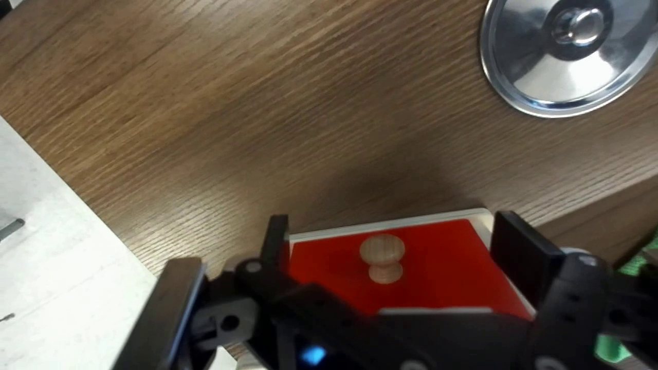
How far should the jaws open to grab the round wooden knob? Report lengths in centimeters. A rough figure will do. For the round wooden knob, the width is 2 centimetres.
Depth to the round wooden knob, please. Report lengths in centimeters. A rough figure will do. The z-distance from the camera to the round wooden knob is 20 centimetres.
